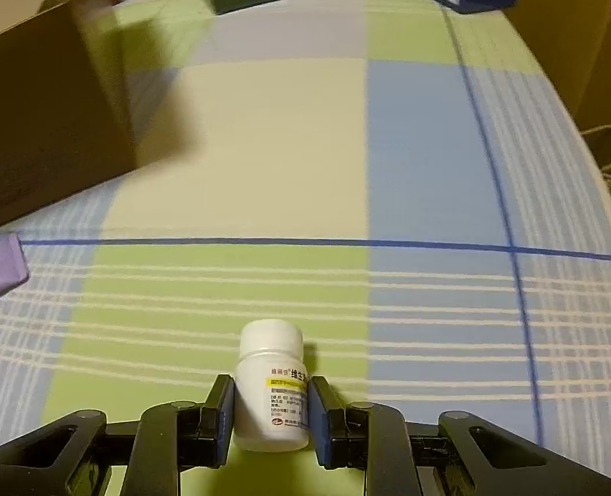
How far away from the viewer does pixel (392, 283) sit?
(1) 0.196 metres (2) 0.426 metres
=> (1) 0.196 metres
How far away from the viewer does pixel (4, 387) sit?
(1) 0.268 metres (2) 0.069 metres (3) 0.170 metres (4) 0.109 metres
=> (3) 0.170 metres
How far away from the viewer does pixel (466, 457) sit?
(1) 0.070 metres (2) 0.032 metres
=> (1) 0.070 metres
How far away from the viewer does pixel (397, 36) sit?
(1) 0.328 metres (2) 0.185 metres (3) 0.582 metres
=> (1) 0.328 metres
How far away from the viewer does pixel (120, 291) sit?
(1) 0.201 metres (2) 0.099 metres
=> (1) 0.201 metres
How far away from the viewer does pixel (453, 131) sit?
(1) 0.556 metres (2) 0.255 metres (3) 0.054 metres (4) 0.117 metres
=> (2) 0.255 metres
I want to know how far pixel (364, 309) is from the camera.
(1) 0.190 metres (2) 0.375 metres (3) 0.267 metres
=> (1) 0.190 metres
Could you work out the distance between pixel (466, 457) and pixel (364, 309)?
(1) 0.037 metres (2) 0.120 metres (3) 0.081 metres (4) 0.055 metres
=> (2) 0.120 metres
